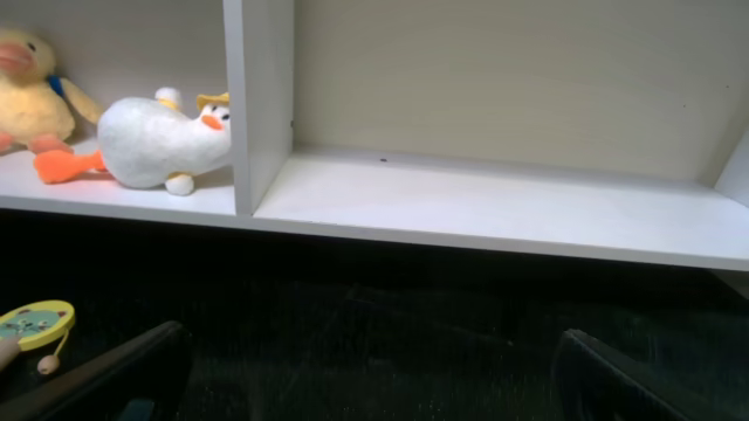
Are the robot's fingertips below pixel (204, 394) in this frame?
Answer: no
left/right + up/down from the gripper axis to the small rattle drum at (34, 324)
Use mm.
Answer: 254 mm to the left and 133 mm down
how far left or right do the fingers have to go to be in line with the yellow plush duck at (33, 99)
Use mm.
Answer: 326 mm to the left
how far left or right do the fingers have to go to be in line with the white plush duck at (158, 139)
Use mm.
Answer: 173 mm to the left
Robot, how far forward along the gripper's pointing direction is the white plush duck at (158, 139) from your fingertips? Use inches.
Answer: 8.5 in
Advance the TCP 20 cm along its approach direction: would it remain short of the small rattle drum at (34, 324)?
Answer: no
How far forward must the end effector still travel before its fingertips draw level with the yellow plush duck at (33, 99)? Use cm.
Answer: 28.9 cm
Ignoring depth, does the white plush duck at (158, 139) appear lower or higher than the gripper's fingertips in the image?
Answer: higher
